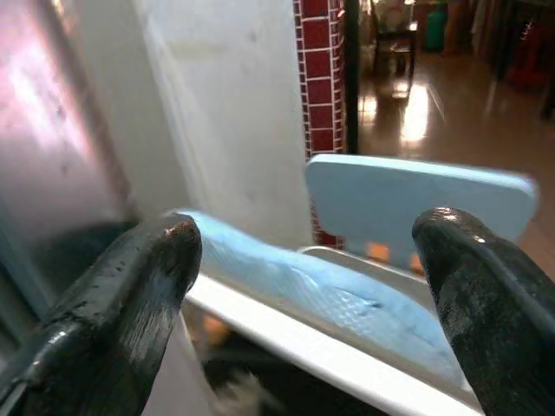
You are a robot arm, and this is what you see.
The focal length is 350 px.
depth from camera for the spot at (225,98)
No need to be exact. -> about 78 centimeters
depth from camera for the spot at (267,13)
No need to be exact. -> about 65 centimeters
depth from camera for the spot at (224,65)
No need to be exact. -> about 74 centimeters
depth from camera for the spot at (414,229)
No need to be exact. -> about 10 centimeters
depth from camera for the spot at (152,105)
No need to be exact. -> about 77 centimeters
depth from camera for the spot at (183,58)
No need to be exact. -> about 76 centimeters
